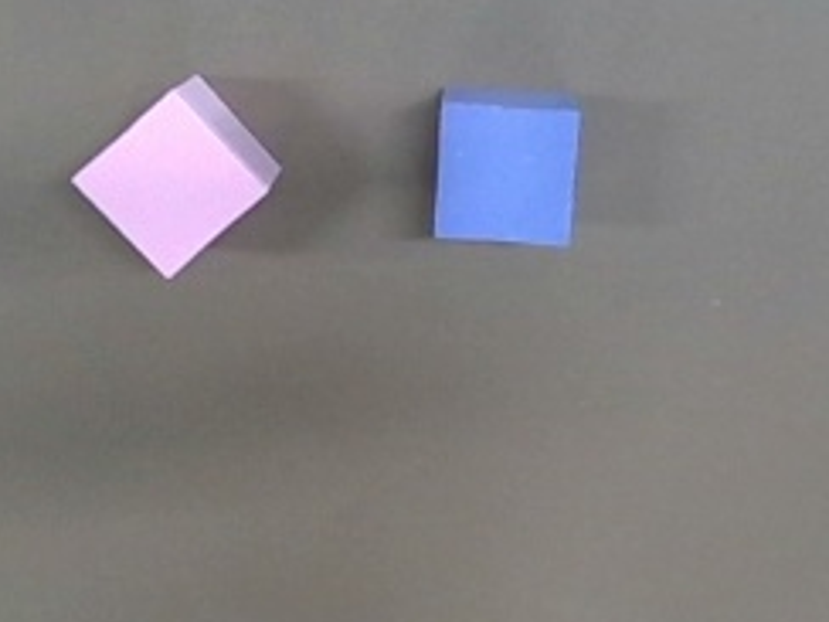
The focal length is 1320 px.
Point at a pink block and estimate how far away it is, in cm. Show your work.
Location: (185, 171)
Edge pixels: (134, 126), (224, 228)
Size in the image = sqrt((224 - 134)^2 + (228 - 126)^2) = 136 px
Actual size: about 5.7 cm
Distance = focal length * actual size / size in the image = 1320 * 5.7 / 136 = 55.3 cm
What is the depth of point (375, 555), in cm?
67.7
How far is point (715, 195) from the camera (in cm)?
63.3
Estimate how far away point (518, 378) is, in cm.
65.4
